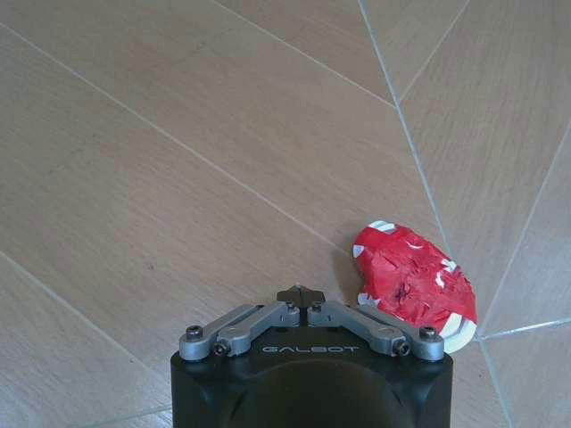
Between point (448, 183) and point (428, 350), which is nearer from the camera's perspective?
point (428, 350)

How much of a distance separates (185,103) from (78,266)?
0.501ft

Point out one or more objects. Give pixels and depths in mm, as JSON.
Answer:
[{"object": "crumpled red-and-white wrapper", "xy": [413, 285], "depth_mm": 221}, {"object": "wooden floor", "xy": [178, 178], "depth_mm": 271}]

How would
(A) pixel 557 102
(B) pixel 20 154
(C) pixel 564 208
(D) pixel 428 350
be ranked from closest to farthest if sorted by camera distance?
(D) pixel 428 350 < (B) pixel 20 154 < (C) pixel 564 208 < (A) pixel 557 102

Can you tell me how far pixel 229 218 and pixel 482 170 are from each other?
218 millimetres

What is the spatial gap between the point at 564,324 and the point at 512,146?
5.97 inches

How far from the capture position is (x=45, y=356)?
22.3 centimetres

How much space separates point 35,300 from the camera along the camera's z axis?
23.3cm

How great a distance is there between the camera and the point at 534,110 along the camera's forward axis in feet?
1.068

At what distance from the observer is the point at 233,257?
254 millimetres

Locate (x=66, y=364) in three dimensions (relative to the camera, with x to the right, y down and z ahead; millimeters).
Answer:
(-137, 95, 222)

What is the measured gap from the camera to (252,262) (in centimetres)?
25.4

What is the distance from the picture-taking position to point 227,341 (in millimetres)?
124

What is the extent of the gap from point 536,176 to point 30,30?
1.511 feet

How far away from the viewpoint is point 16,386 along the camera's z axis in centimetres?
21.6

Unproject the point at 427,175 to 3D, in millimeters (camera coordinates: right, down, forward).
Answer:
(123, -35, 291)

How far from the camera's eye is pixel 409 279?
22.2 cm

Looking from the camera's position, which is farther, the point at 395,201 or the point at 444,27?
the point at 444,27
